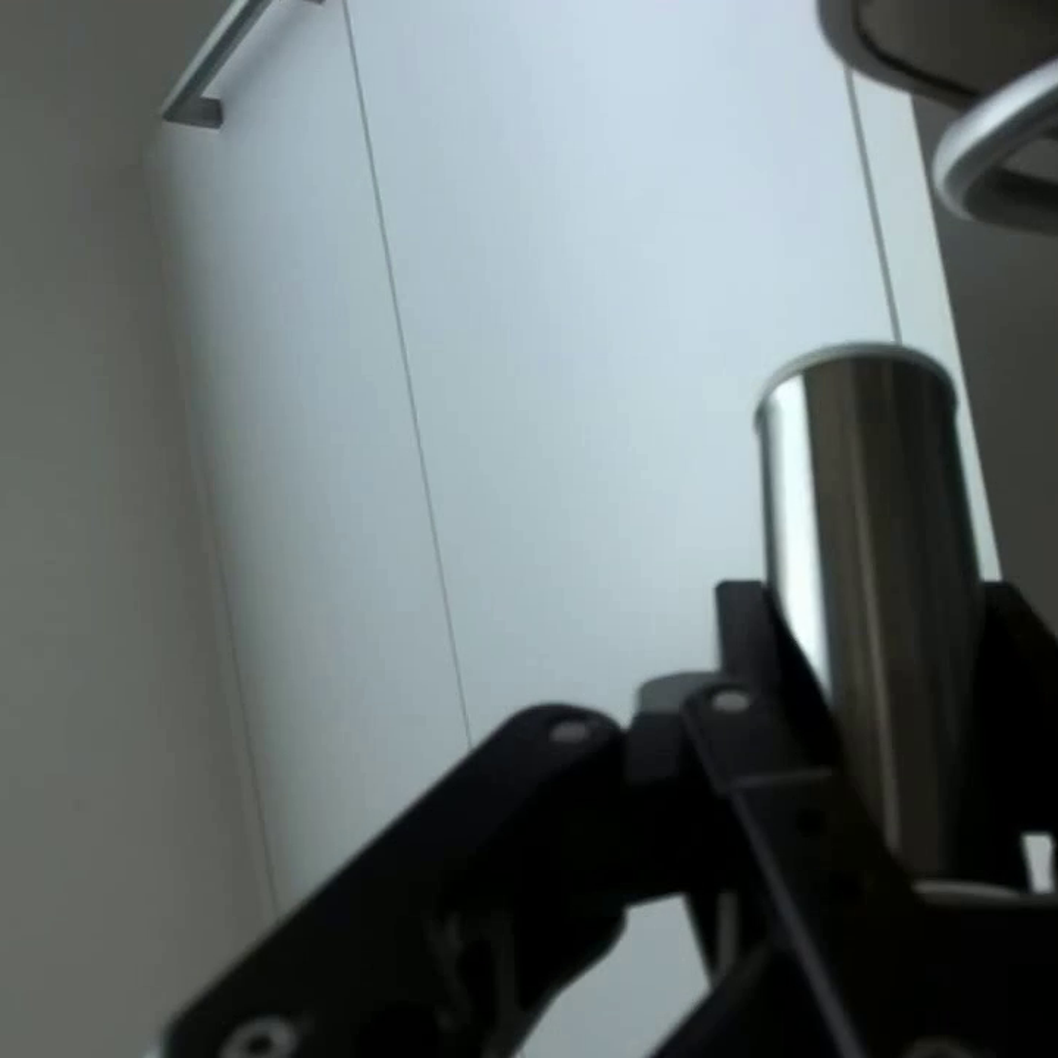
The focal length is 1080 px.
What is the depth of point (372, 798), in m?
0.65
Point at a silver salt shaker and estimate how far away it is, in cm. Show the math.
Pixel: (867, 487)
Endpoints: (784, 626), (981, 597)
Size in the image = √((981 − 784)² + (626 − 597)²) = 199 px
Real size ≈ 2.8 cm
Distance = focal length × real size / size in the image = 1080 × 2.8 / 199 = 15.2 cm
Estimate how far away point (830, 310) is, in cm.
35.7
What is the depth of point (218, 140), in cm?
71.6
